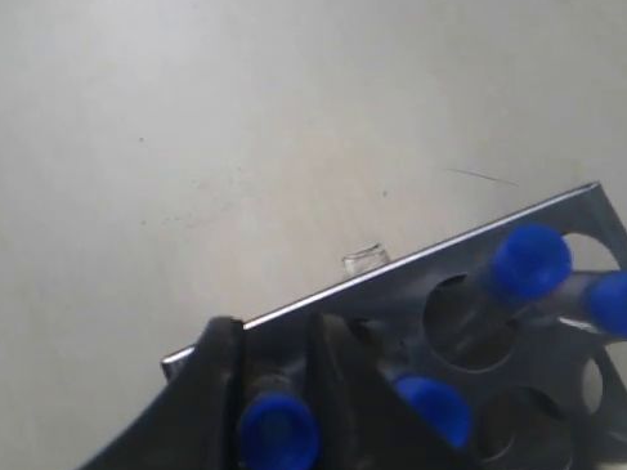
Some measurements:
Query: Say which is nearer to the lens: point column 222, row 430 or the rack near column 392, row 286. Use a full sentence.
Result: Looking at point column 222, row 430 and the rack near column 392, row 286, the camera sits closer to point column 222, row 430.
Query: Say which is nearer to the lens: point column 229, row 31 or point column 339, row 292. Use a full sentence.
Result: Looking at point column 229, row 31 and point column 339, row 292, the camera sits closer to point column 339, row 292.
Query: Say which is nearer to the lens: point column 294, row 68 or point column 497, row 403. Use a full sentence.
Result: Looking at point column 294, row 68 and point column 497, row 403, the camera sits closer to point column 497, row 403.
Query: Say which is nearer to the lens: point column 179, row 462 or point column 514, row 22. Use a full sentence.
Result: Looking at point column 179, row 462 and point column 514, row 22, the camera sits closer to point column 179, row 462.
Query: Now find how far point column 514, row 22 is from the rack near column 392, row 286. Use a full sentence.
Result: The distance from the rack near column 392, row 286 to point column 514, row 22 is 16.0 centimetres.
Query: Length of the straight line joining point column 179, row 462 and point column 339, row 292? Use a full sentence.
Result: The 3D distance between point column 179, row 462 and point column 339, row 292 comes to 7.2 centimetres.
Query: Checking: how far is point column 294, row 68 from point column 497, row 403? Use a full sentence.
Result: The estimated distance from point column 497, row 403 to point column 294, row 68 is 15.4 centimetres.
